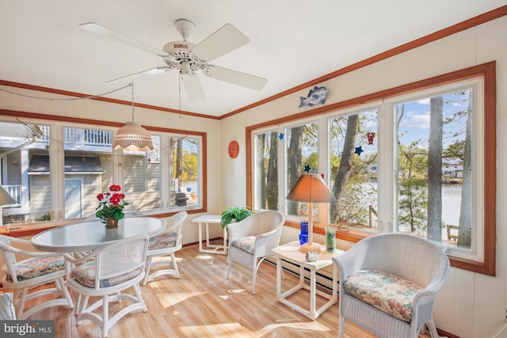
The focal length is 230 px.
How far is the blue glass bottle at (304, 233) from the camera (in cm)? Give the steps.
Endpoints: (303, 221), (303, 244)
Physical size ≈ 26.3 cm
Apparent size = 244 − 221 = 23 px
Distance = focal length × physical size ÷ apparent size = 230 × 26.3 ÷ 23 = 263.0 cm
